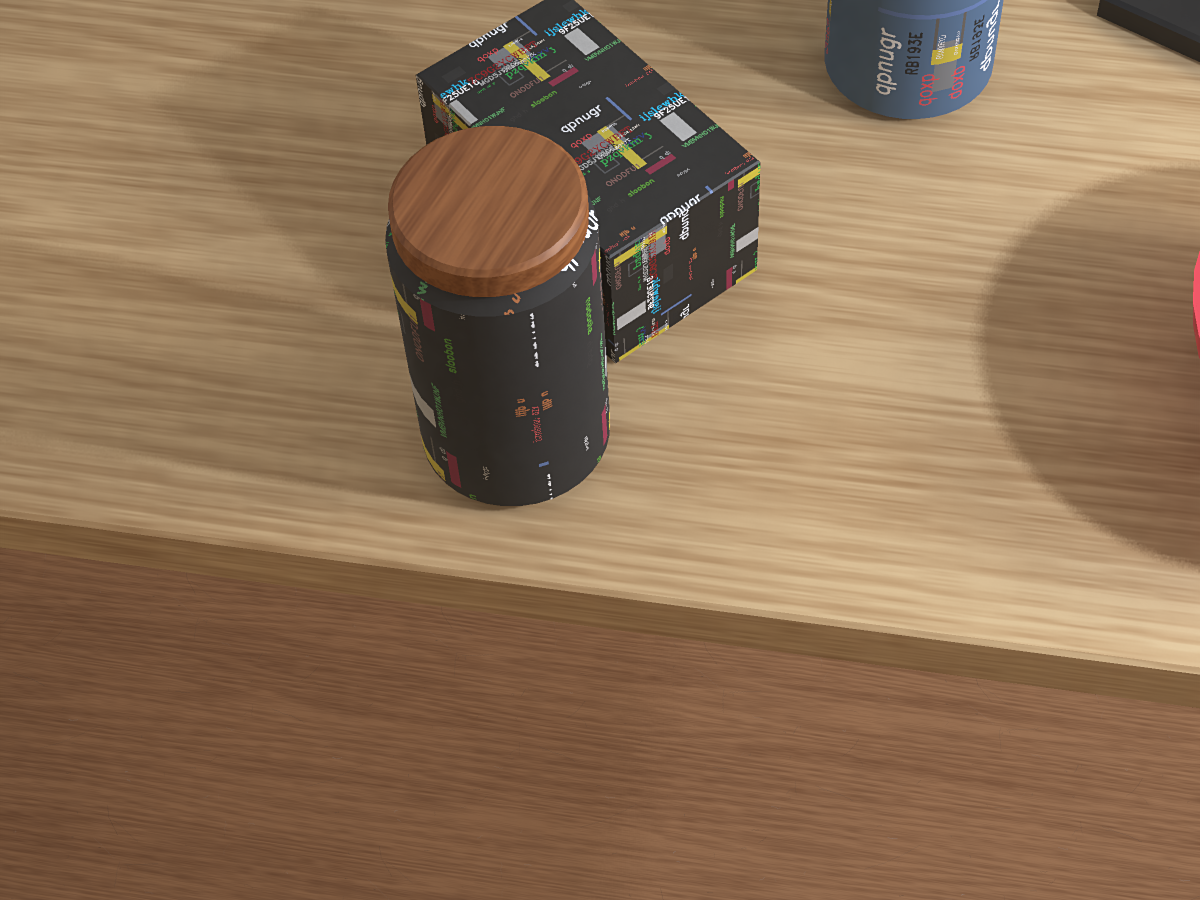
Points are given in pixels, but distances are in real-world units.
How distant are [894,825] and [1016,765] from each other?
0.112 meters

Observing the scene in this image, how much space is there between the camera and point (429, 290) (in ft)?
2.517

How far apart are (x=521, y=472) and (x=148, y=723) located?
0.998 m

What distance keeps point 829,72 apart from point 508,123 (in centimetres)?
17.6

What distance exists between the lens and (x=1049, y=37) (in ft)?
3.311

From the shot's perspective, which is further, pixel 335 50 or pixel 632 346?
pixel 335 50

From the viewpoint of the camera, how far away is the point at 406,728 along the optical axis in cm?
174.8

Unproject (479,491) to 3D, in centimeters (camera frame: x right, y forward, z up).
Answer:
(-4.8, 86.1, -1.7)

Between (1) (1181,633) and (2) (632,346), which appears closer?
(1) (1181,633)

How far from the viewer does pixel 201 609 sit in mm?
1819

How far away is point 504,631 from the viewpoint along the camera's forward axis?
5.891 feet

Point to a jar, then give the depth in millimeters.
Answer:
(501, 313), 763 millimeters

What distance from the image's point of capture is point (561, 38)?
3.025ft

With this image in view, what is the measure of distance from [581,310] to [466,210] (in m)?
0.058

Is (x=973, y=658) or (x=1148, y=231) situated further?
(x=1148, y=231)

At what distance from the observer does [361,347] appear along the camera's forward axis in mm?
921

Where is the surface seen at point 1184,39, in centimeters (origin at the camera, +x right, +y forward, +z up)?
(26.9, 99.0, 18.9)

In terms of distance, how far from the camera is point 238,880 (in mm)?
1679
